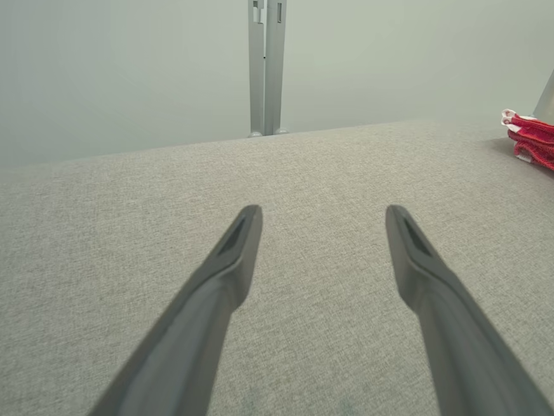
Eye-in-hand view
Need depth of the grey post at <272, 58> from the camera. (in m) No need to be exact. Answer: 0.65 m.
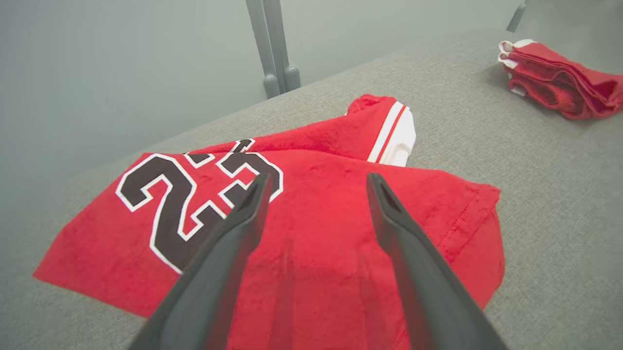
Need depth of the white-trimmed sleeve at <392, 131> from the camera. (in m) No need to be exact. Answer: 0.23 m.
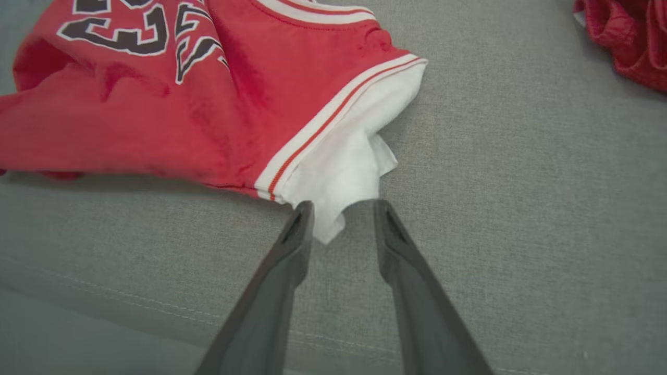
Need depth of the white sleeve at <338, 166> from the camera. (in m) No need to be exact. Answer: 0.14 m.
